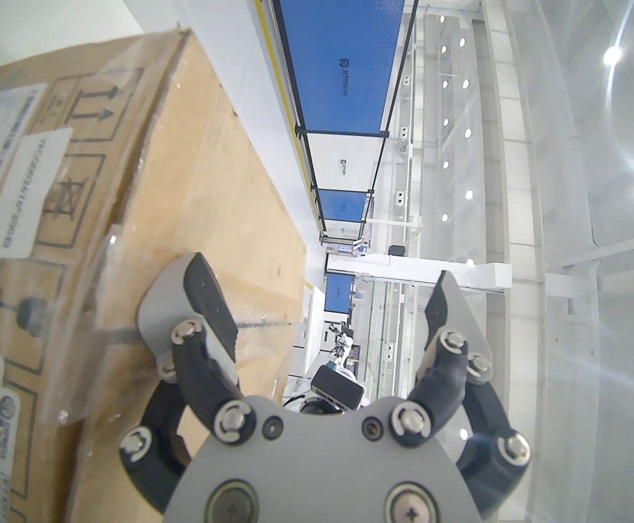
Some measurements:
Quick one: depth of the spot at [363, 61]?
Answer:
209 cm.
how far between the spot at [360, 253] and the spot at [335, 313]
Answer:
229 cm.
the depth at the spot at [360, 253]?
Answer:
783 cm.
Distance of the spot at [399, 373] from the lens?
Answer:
807 cm.
